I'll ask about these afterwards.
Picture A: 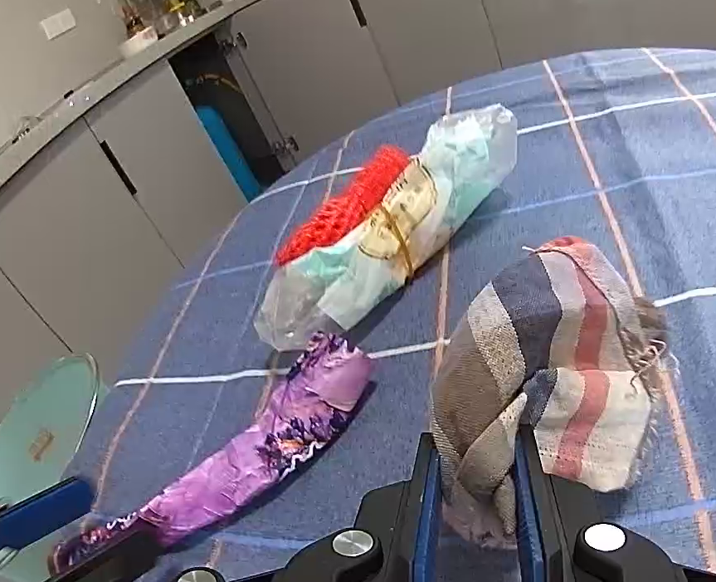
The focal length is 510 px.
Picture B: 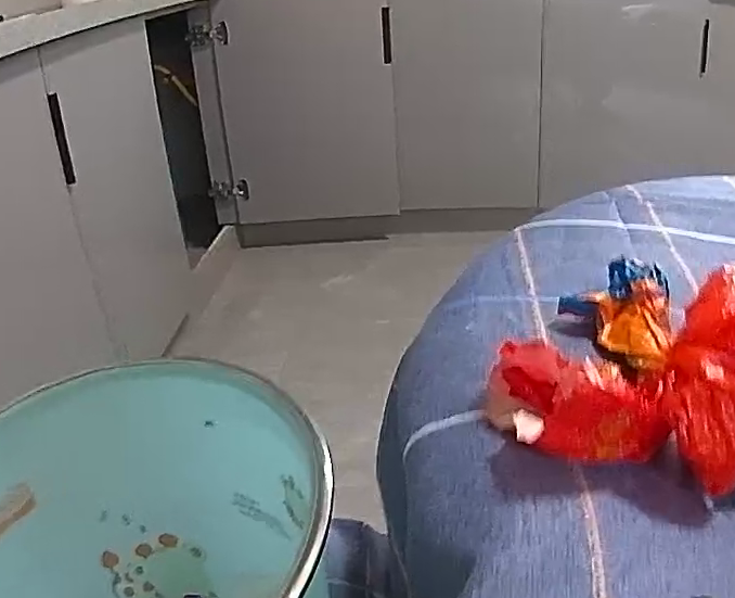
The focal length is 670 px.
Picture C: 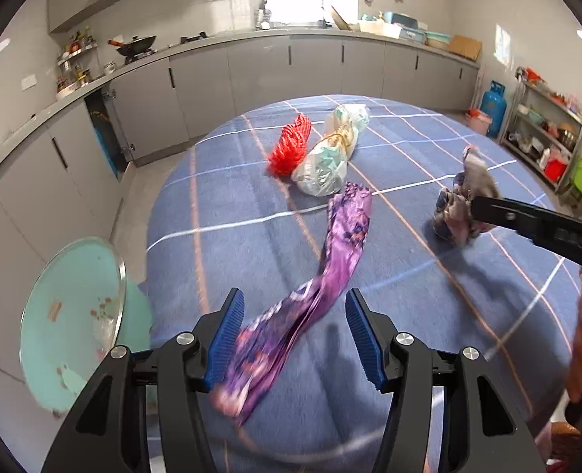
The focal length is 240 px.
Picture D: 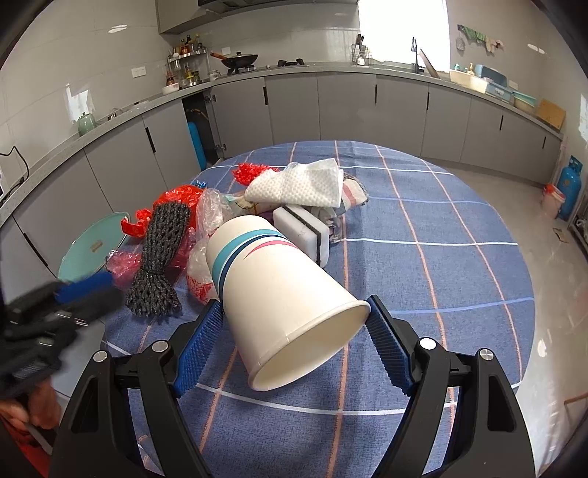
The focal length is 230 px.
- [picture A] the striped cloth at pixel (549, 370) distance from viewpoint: 11 cm
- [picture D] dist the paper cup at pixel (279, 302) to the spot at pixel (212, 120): 195 cm
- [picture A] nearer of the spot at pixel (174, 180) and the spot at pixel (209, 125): the spot at pixel (174, 180)
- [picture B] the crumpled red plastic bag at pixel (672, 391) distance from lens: 18 cm
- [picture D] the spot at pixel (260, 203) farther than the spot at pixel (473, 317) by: 11 cm
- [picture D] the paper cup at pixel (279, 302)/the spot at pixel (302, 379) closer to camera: the paper cup at pixel (279, 302)
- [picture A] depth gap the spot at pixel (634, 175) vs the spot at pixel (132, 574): 10 cm
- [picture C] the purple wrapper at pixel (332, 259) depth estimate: 15 cm
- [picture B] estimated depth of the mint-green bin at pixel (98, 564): 36 cm
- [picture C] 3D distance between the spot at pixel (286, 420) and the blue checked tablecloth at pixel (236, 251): 12 cm
